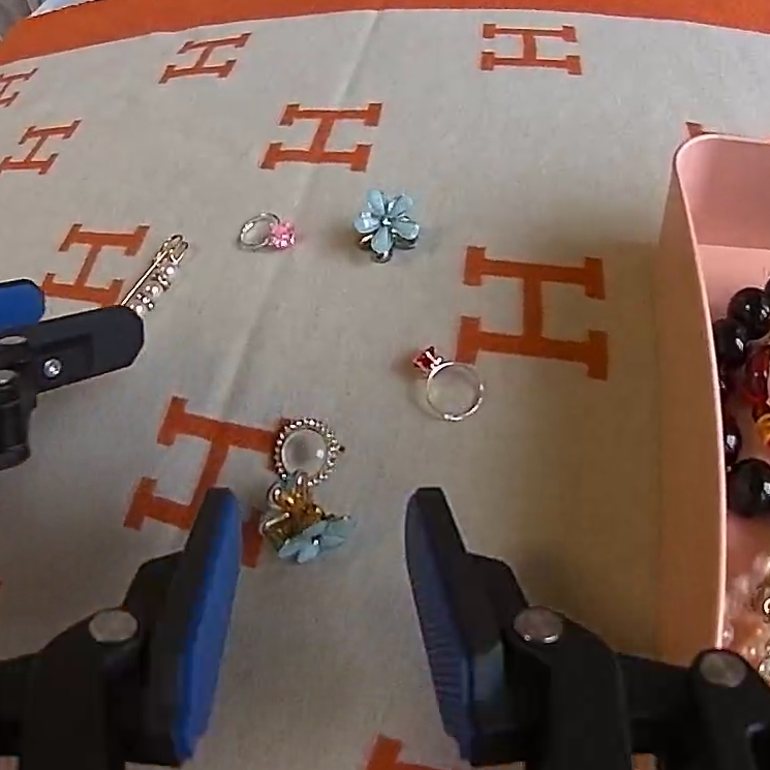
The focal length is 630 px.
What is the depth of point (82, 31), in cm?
40.0
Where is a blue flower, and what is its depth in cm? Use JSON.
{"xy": [305, 488], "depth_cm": 17.0}
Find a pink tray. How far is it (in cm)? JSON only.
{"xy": [693, 353], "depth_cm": 12.6}
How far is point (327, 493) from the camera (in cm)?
16.9
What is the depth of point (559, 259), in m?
0.191
